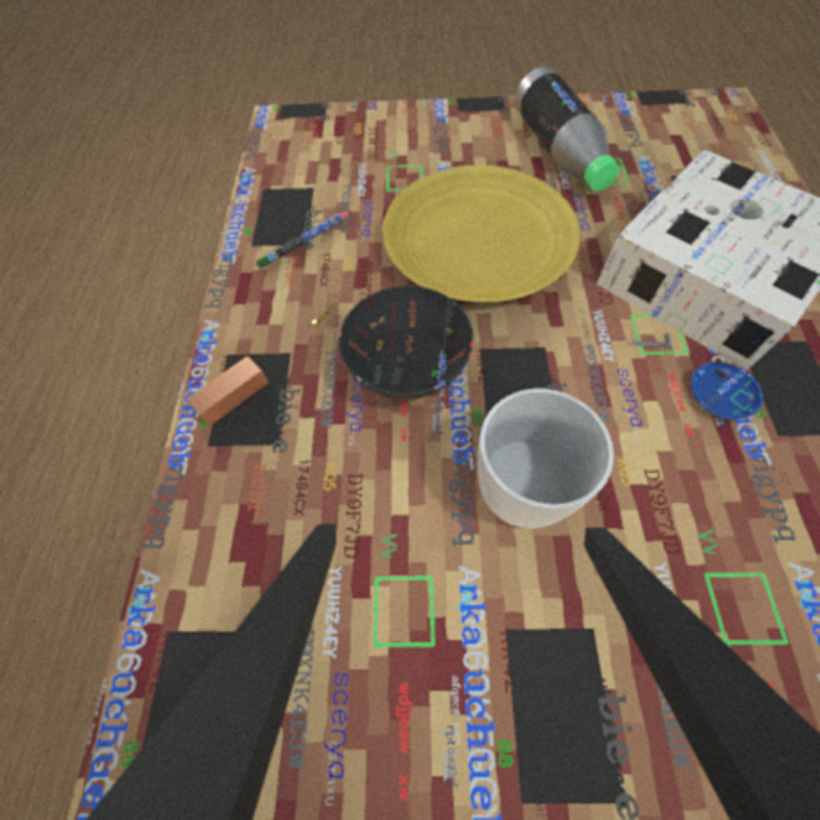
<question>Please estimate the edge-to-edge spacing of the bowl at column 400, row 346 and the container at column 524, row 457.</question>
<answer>0.05 m</answer>
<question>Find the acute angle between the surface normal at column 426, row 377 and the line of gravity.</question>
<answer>0 deg</answer>
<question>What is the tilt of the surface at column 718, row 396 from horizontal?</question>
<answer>0 deg</answer>
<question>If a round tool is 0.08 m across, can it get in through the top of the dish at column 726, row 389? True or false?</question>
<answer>False</answer>
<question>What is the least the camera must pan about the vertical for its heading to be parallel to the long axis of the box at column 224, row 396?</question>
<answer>50 deg</answer>
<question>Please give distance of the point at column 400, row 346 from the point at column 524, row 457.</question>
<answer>0.14 m</answer>
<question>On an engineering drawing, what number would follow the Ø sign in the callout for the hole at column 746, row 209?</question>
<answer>0.03 m</answer>
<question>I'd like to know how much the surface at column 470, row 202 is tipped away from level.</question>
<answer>0 deg</answer>
